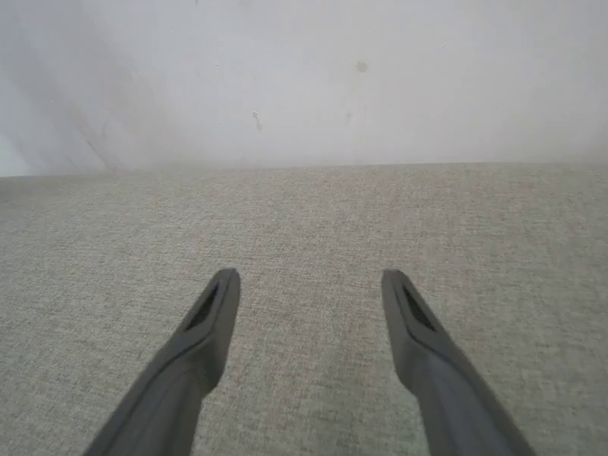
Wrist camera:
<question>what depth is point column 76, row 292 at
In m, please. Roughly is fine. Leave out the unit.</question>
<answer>0.19</answer>
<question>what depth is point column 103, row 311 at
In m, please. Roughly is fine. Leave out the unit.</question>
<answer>0.18</answer>
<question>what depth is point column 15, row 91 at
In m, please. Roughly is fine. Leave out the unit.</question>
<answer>0.51</answer>
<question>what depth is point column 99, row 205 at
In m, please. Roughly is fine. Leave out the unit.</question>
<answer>0.29</answer>
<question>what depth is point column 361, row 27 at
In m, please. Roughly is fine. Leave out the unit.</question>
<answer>0.34</answer>
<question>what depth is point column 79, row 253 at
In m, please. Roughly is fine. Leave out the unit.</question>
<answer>0.23</answer>
